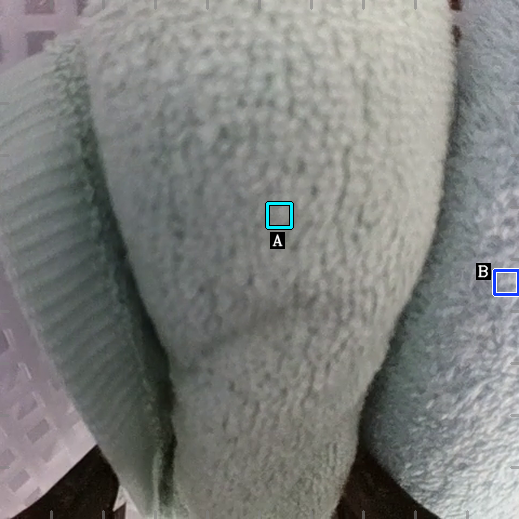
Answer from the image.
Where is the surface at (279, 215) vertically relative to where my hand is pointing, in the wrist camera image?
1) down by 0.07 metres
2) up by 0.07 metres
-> 2
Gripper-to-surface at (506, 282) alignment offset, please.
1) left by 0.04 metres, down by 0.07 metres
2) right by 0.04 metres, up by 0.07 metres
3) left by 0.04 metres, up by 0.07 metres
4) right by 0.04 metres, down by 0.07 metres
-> 2
